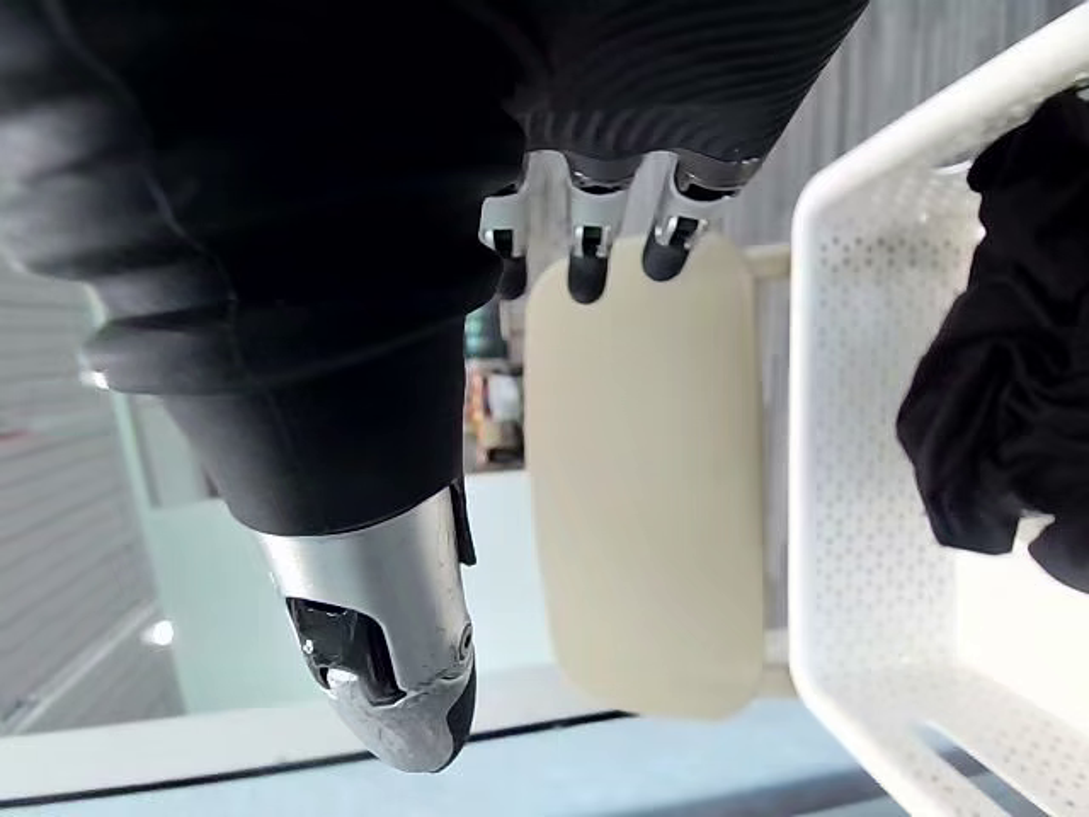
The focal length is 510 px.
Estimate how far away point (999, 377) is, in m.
0.277
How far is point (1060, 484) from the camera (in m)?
0.258
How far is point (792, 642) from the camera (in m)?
0.382
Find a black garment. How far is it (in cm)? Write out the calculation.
Pixel: (992, 424)
Edge pixels: (992, 145), (992, 552)
Span in the image = 552 - 145 = 407 px
Real span ≈ 22.1 cm
Depth = focal length * real span / span in the image = 510 * 22.1 / 407 = 27.7 cm
